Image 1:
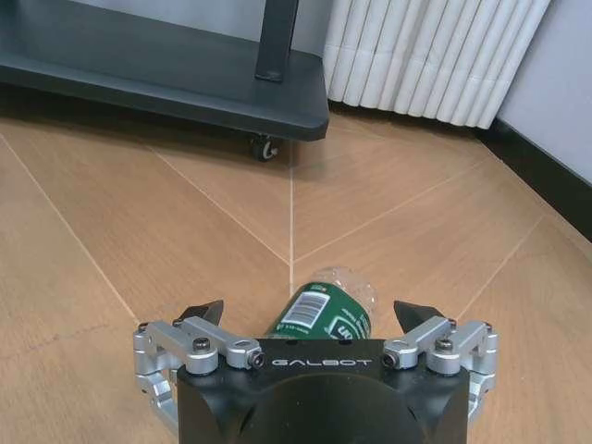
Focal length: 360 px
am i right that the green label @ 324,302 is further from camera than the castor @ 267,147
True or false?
False.
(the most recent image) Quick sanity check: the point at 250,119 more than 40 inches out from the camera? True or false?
False.
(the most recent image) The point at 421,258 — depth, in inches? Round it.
16
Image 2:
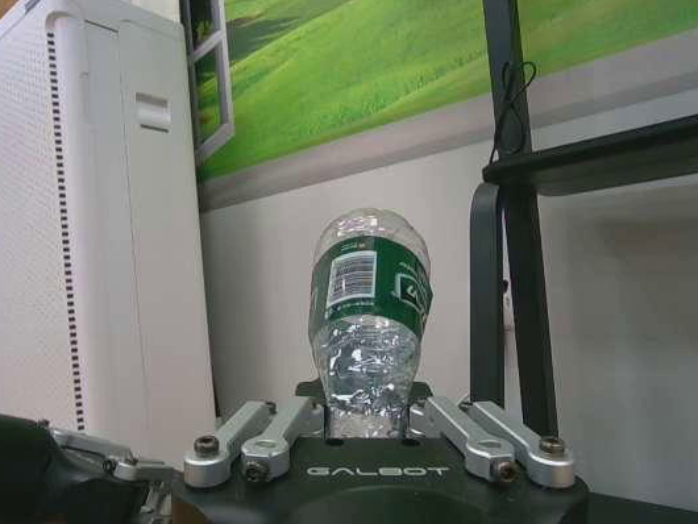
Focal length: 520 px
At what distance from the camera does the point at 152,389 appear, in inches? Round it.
39
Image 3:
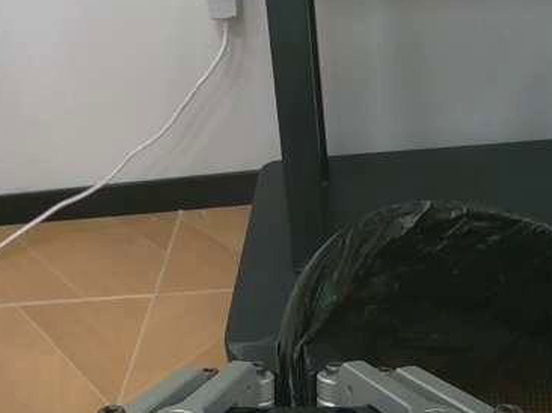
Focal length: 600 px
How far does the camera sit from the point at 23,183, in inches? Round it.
40
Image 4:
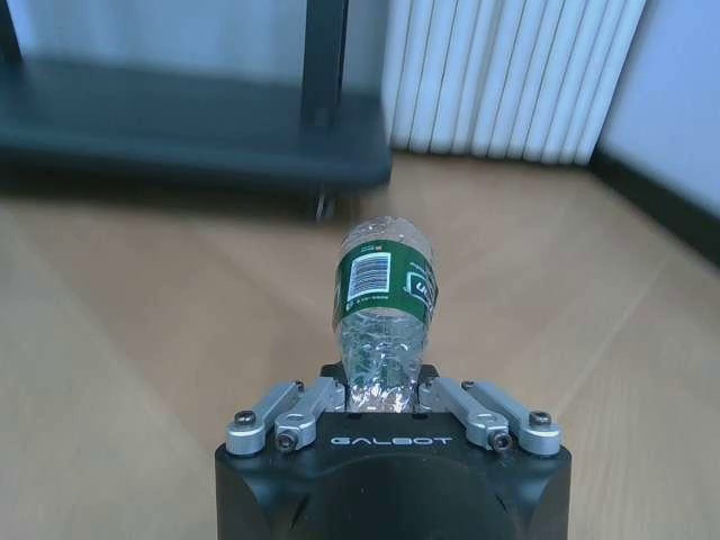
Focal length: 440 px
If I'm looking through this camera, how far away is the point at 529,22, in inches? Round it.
25
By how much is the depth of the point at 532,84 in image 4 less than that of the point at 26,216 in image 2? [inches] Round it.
12
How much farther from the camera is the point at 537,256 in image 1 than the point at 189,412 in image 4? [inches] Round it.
7
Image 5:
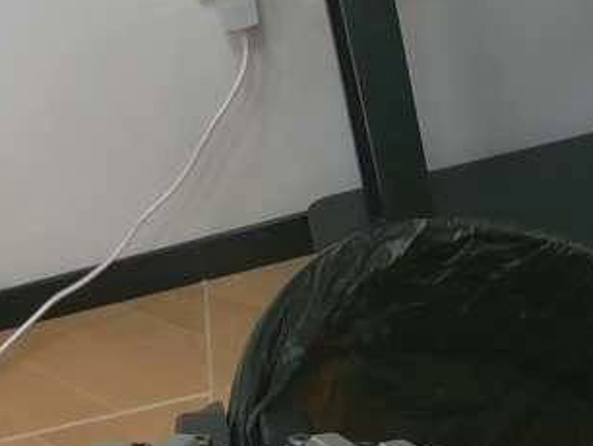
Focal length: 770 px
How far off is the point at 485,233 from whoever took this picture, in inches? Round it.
11
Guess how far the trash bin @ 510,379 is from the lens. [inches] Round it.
13
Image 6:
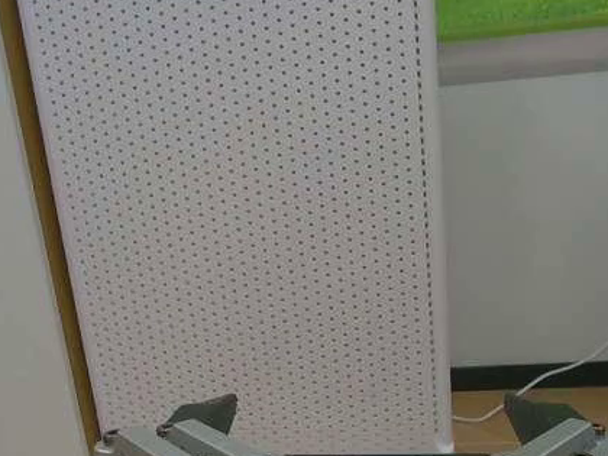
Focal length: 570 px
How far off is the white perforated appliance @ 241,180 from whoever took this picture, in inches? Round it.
31
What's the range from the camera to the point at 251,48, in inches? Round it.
30
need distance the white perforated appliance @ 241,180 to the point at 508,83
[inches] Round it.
27
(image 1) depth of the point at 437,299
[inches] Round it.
14
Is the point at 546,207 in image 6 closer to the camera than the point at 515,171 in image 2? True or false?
False.
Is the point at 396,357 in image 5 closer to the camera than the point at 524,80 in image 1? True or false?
True.
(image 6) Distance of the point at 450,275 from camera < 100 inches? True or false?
True.
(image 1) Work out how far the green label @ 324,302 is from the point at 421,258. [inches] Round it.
8
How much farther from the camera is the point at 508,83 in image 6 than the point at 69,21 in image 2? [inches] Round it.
10
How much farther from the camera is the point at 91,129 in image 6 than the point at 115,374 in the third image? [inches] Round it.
4
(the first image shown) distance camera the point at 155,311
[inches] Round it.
11
